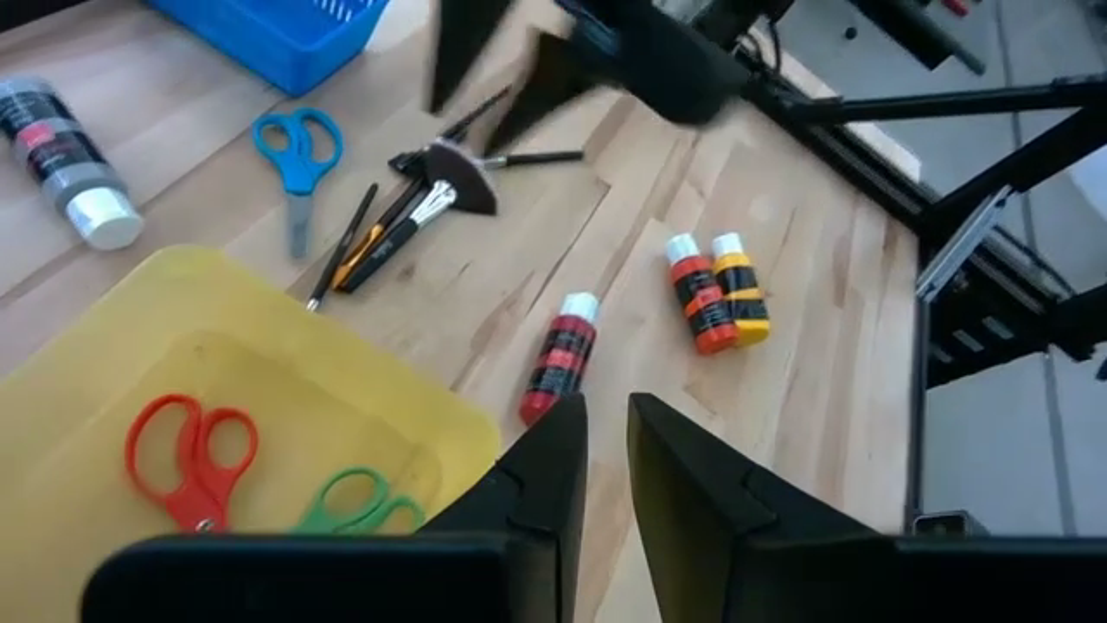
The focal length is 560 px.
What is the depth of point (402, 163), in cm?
41.2
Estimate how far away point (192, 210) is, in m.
0.34
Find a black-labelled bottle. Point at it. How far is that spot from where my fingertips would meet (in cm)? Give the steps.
Where the fingertips would meet: pixel (610, 414), depth ≈ 11.0 cm
Black-labelled bottle: pixel (63, 147), depth ≈ 29.0 cm
Forward = object depth - fingertip depth = 29.0 - 11.0 = 18.0 cm
Right of the fingertips ≈ -26.9 cm
Down from the fingertips ≈ -10.7 cm
Total distance = √(forward² + right² + down²) = √(18.0² + (-26.9)² + (-10.7)²) = 34.1 cm
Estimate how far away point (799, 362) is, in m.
0.50
